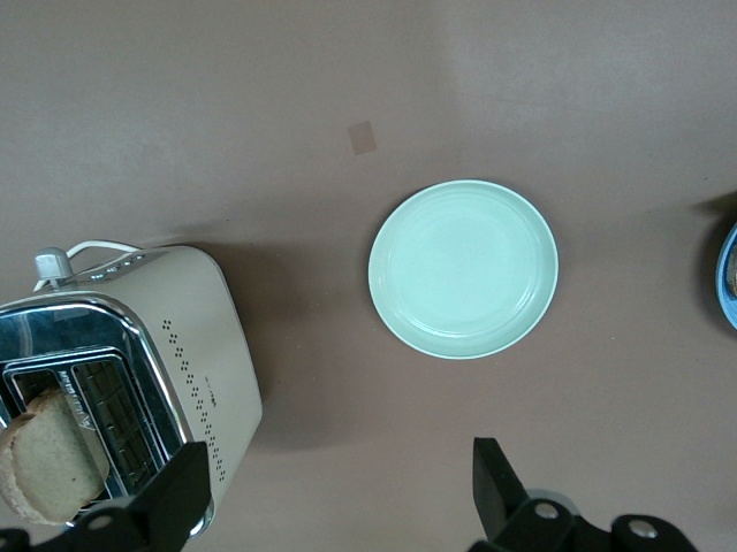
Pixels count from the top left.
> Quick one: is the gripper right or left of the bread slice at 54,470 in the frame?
right
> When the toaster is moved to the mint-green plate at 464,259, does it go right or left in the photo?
right
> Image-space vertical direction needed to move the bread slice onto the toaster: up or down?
up
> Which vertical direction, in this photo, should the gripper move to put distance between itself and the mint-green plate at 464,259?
down
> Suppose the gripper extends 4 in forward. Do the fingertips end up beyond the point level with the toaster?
nope
